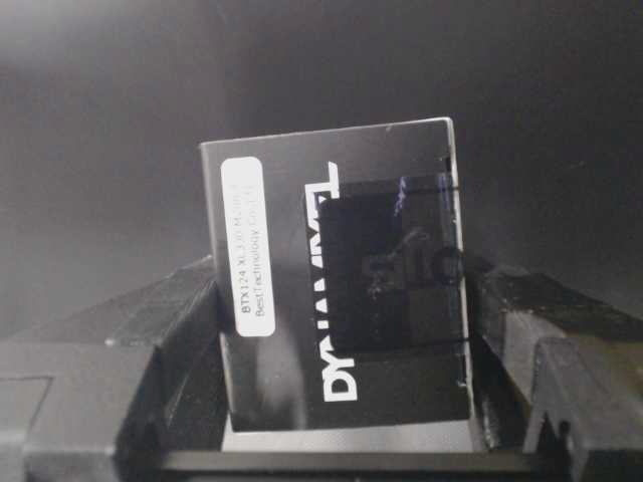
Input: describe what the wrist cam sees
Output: A black box with white DYNAMIXEL lettering and a white label sits between two dark gripper jaws, against a dark background.
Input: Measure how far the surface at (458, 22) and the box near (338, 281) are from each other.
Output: roughly 118 mm
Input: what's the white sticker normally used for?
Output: It's a label that identifies the product and who makes or sells it.
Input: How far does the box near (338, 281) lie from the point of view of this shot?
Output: roughly 126 mm
